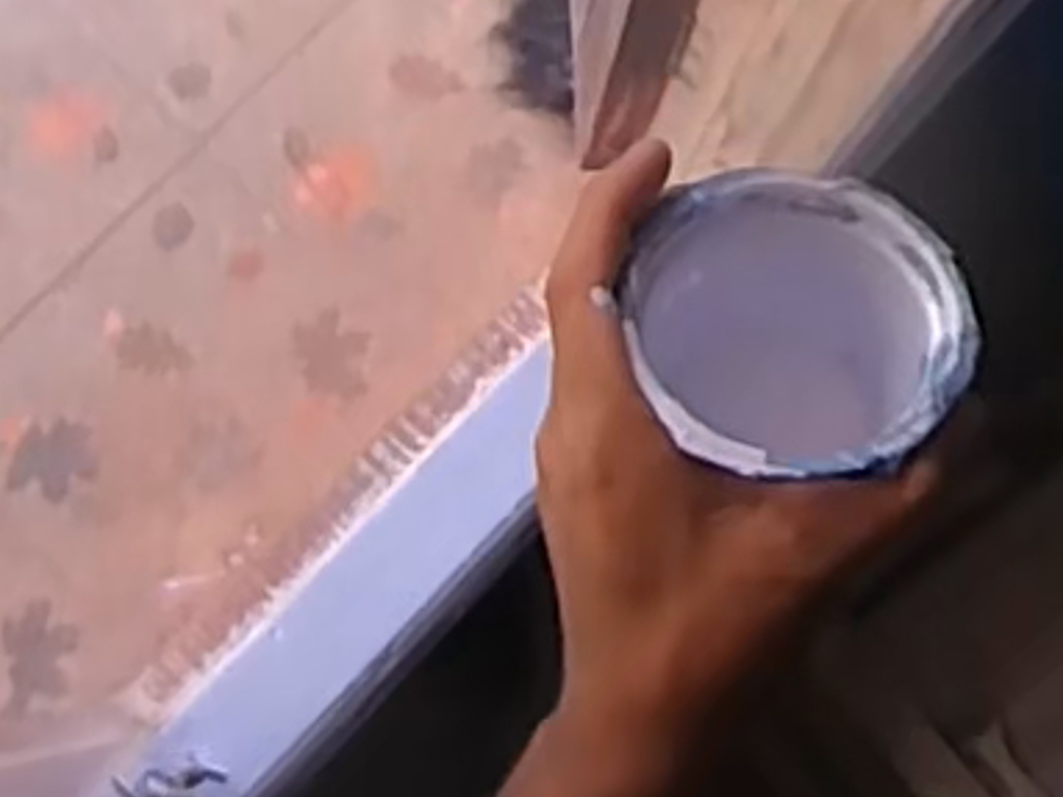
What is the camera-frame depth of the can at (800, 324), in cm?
46.0
